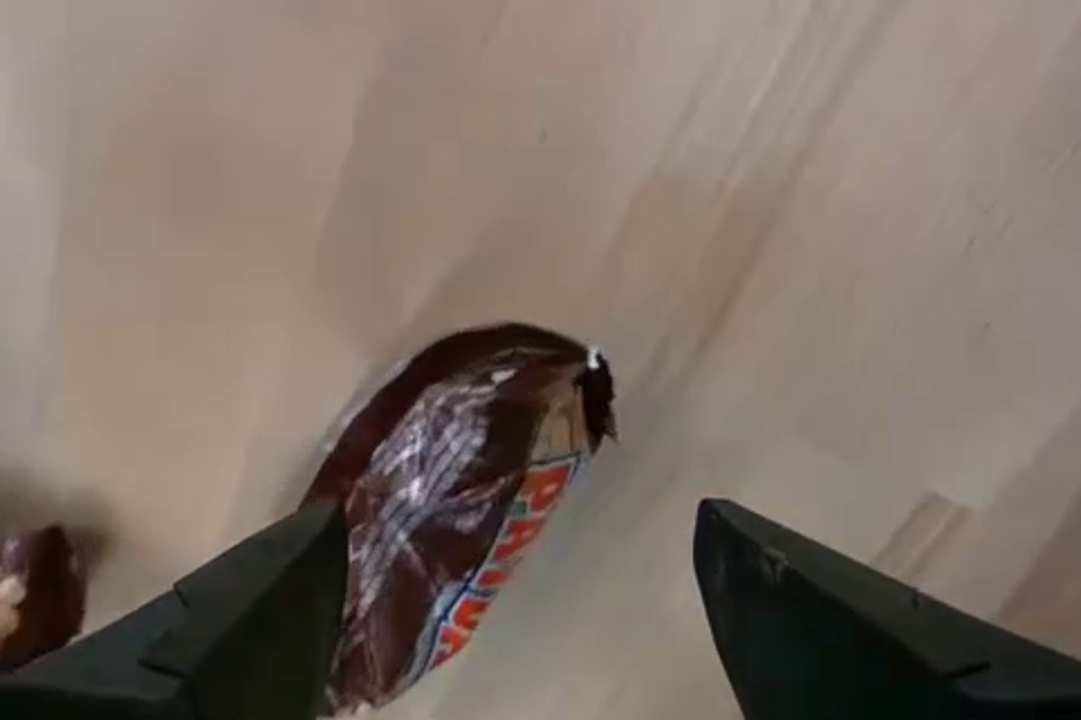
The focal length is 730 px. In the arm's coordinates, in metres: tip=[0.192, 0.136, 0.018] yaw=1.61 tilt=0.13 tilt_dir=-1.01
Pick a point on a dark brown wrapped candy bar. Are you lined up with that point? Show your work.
Dark brown wrapped candy bar: pixel (458, 521)
Where the gripper would land: (533, 507)
Gap right in the picture: about -0.012 m
Gap up in the picture: about -0.002 m
Picture right, in the arm's axes = (cos(yaw), sin(yaw)) = (cos(1.61), sin(1.61)) = (-0.039, 0.999)
Picture up, in the arm's axes = (-sin(yaw), cos(yaw)) = (-0.999, -0.039)
Move = gap right * picture right + gap up * picture up = -0.012 * (-0.039, 0.999) + (-0.002) * (-0.999, -0.039) = (0.002, -0.012) m
Goal = tip + move = (0.192, 0.136) + (0.002, -0.012) = (0.194, 0.124) m
Length of the move = sqrt(0.002^2 + (-0.012)^2) = 0.012 m
Lined up (within 0.02 m)? 0.012 < 0.02, so yes
